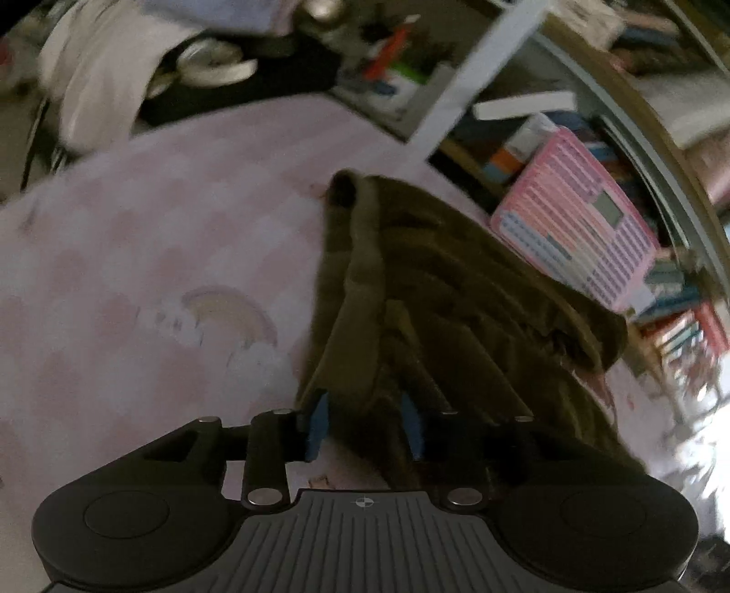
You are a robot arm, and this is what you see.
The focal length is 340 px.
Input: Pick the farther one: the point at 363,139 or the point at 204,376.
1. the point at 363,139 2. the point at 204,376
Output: 1
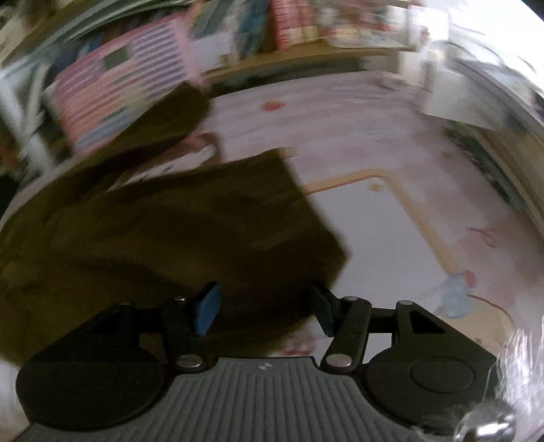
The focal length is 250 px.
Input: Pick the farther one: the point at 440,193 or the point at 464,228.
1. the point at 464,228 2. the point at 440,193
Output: 2
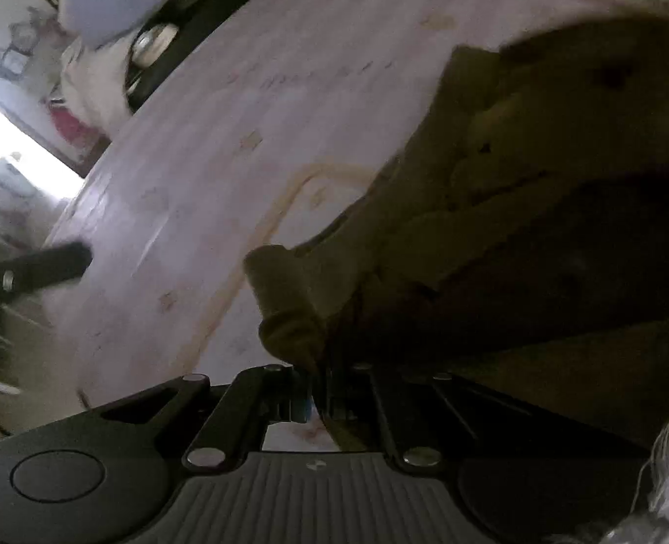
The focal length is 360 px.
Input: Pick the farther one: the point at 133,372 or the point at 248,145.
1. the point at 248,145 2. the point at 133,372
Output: 1
